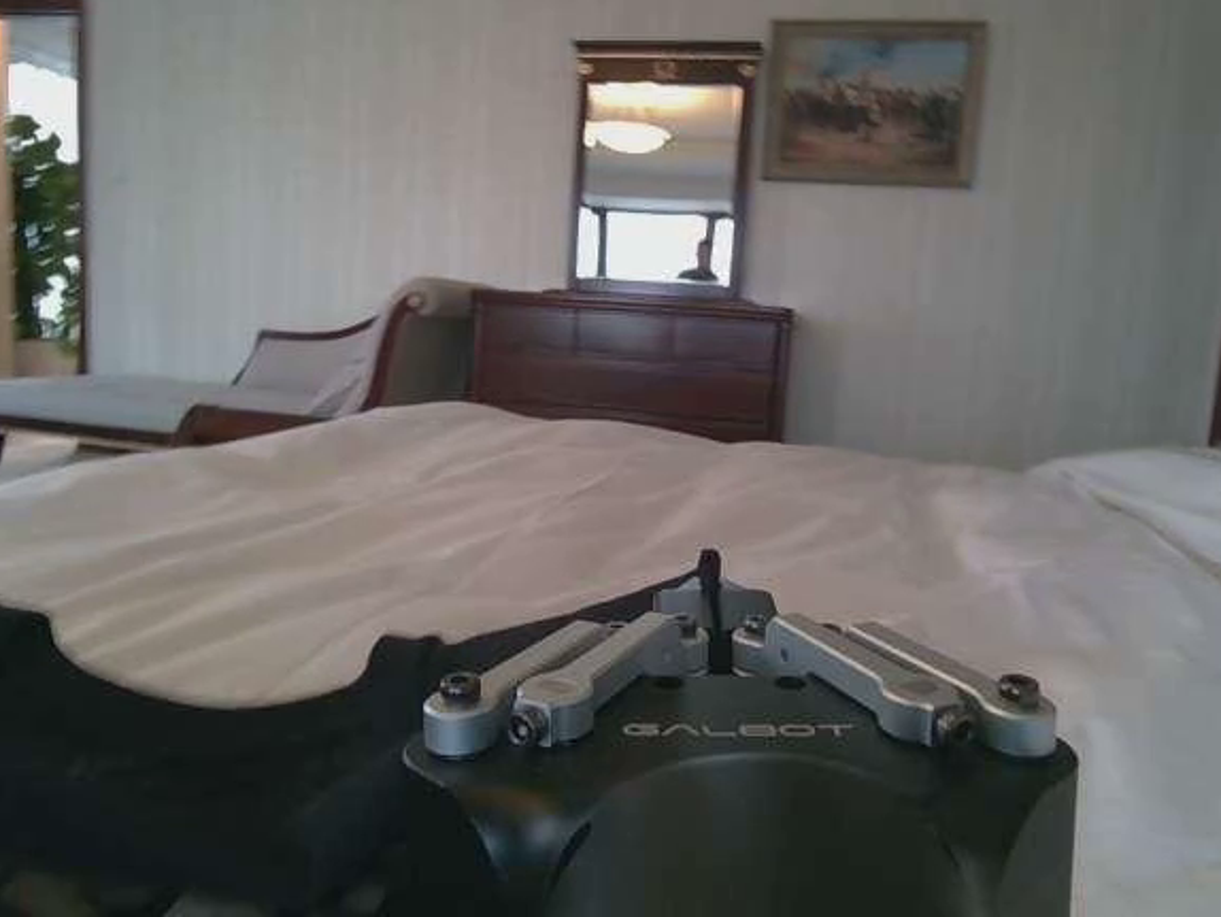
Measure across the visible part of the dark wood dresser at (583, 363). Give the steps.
Actual size ≈ 114.3 cm
Edges: (474, 358), (786, 373)
Size in the image = √((786 - 474)² + (373 - 358)²) = 312 px
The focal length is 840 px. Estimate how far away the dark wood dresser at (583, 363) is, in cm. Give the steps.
Distance = focal length × actual size / size in the image = 840 × 114.3 / 312 = 307.7 cm
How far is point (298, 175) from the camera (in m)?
3.641
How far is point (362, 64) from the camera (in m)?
3.541
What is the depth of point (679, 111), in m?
3.303
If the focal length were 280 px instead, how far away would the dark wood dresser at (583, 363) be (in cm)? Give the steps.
Distance = focal length × actual size / size in the image = 280 × 114.3 / 312 = 102.6 cm
